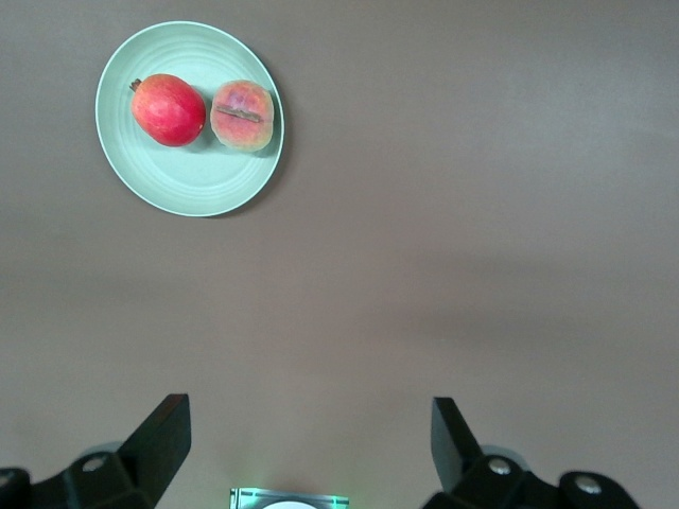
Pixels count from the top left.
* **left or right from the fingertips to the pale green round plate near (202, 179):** Left.
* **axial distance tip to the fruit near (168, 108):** 30.8 centimeters.
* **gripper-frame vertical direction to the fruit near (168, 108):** Up.
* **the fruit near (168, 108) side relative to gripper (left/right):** Left.
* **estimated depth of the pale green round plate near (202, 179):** 53.3 centimeters.
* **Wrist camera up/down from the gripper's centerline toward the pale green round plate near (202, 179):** Up.
